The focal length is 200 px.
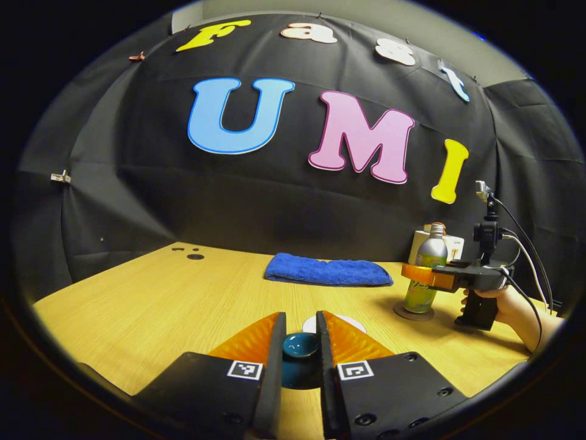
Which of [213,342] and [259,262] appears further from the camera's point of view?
[259,262]

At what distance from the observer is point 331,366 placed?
0.06m

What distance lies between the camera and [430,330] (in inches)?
9.40

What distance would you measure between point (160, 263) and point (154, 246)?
0.25m

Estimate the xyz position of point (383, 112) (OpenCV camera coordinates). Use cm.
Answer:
(32.4, -45.9, 57.5)

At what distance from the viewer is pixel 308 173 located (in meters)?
0.63

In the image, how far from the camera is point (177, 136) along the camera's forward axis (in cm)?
52.3

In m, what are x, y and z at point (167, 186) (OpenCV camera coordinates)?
(-0.436, -0.132, 0.578)

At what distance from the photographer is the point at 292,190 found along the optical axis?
2.096ft

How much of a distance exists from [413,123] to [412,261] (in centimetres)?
65.6

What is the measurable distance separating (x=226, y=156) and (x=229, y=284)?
16.95 inches

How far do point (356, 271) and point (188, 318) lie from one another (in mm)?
473

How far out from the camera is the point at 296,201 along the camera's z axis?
650mm

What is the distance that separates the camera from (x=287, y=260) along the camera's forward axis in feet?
2.03

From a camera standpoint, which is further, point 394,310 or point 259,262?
point 259,262

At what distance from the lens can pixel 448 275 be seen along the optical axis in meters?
0.23

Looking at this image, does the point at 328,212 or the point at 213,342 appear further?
the point at 328,212

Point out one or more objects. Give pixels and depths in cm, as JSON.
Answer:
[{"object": "wooden table", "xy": [168, 305], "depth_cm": 26.2}, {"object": "dark teal teacup lid", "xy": [300, 345], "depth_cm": 9.9}]
